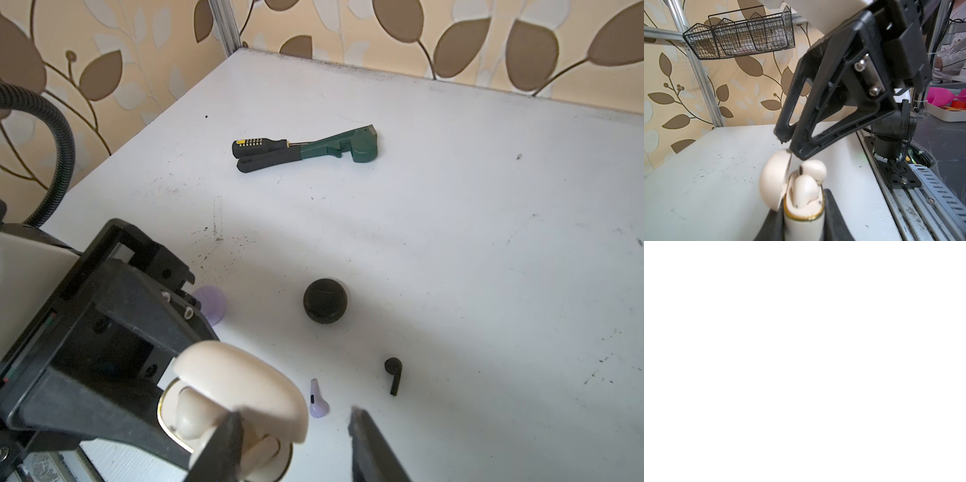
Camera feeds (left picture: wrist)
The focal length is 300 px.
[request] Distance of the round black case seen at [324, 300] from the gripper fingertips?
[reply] 9.3 inches.
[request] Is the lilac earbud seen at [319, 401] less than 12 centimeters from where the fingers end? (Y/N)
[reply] N.
